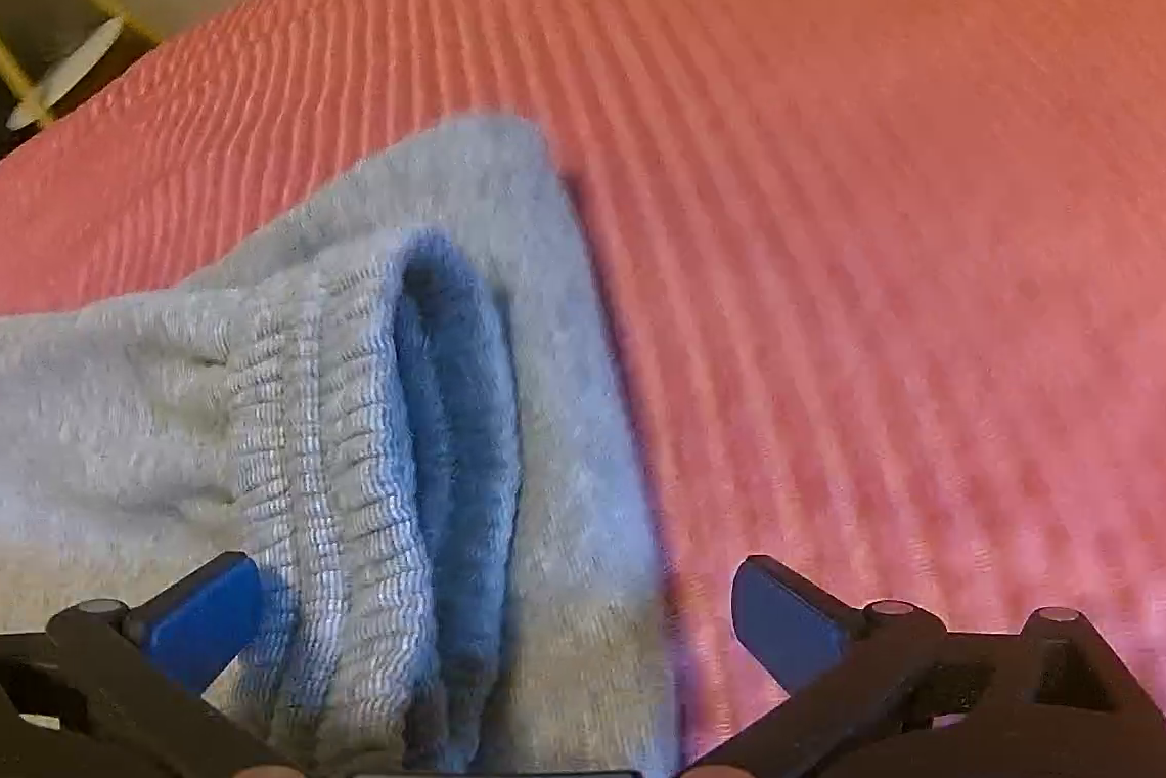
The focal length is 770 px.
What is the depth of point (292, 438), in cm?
13.6
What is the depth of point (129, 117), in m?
0.47
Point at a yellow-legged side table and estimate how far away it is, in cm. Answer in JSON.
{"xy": [69, 75], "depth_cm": 153.3}
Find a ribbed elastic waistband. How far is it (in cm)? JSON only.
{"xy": [331, 468], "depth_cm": 13.1}
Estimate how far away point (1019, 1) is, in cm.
20.9
